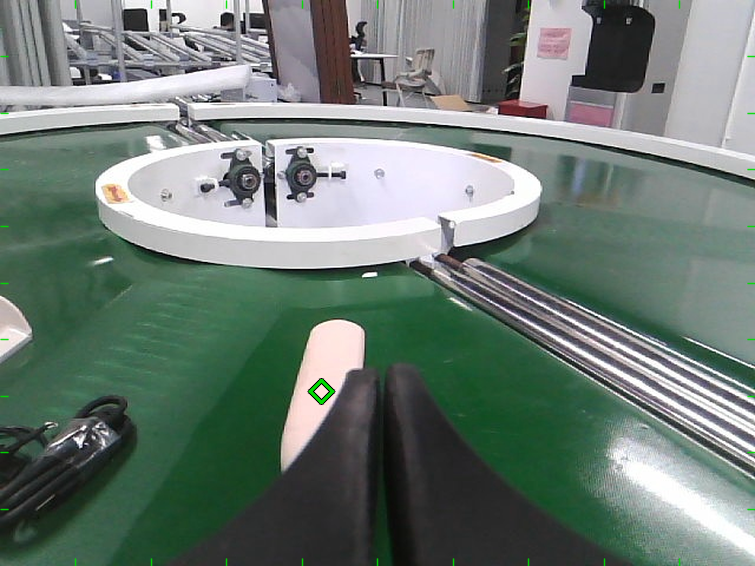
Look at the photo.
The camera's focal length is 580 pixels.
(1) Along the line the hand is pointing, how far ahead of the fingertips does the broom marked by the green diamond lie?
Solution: 0.179 m
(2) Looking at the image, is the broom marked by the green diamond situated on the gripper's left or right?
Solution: left
